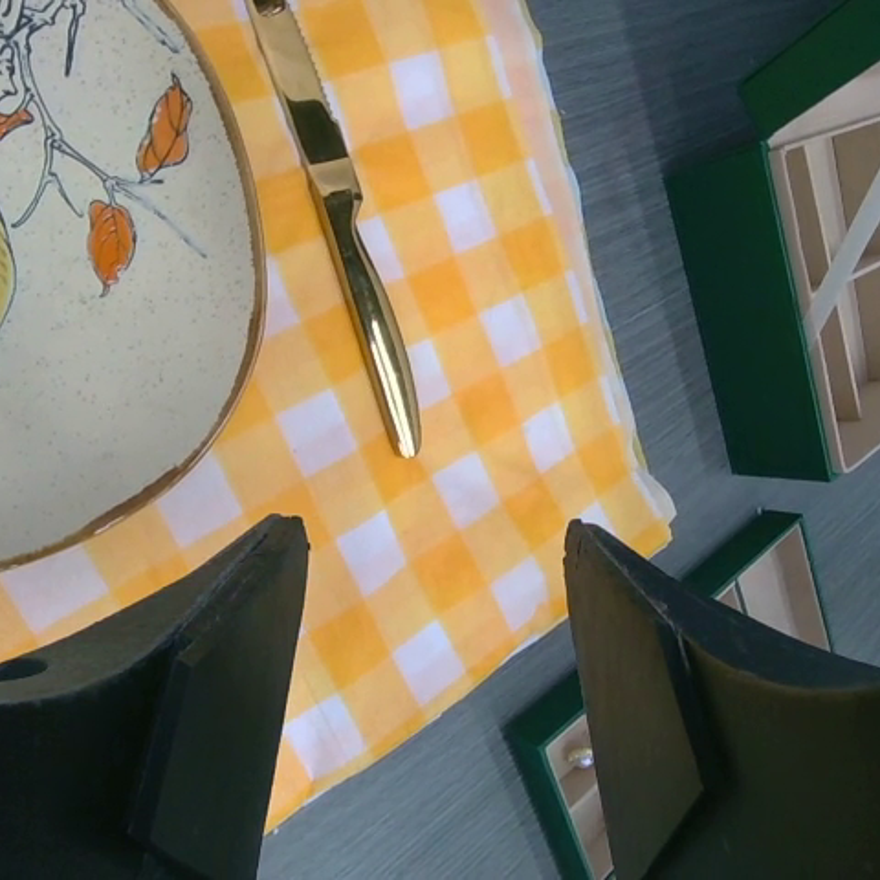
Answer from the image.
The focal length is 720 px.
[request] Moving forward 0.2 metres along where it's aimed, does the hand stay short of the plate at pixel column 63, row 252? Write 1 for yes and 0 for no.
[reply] 0
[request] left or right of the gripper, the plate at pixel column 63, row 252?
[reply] left
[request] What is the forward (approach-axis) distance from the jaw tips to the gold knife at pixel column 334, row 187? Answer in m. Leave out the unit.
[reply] 0.17
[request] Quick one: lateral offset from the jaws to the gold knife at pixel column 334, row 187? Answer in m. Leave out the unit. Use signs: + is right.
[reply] -0.04
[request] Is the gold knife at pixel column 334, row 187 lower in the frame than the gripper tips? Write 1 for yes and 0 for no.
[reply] 0
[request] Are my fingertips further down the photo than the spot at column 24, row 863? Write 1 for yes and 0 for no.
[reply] 0
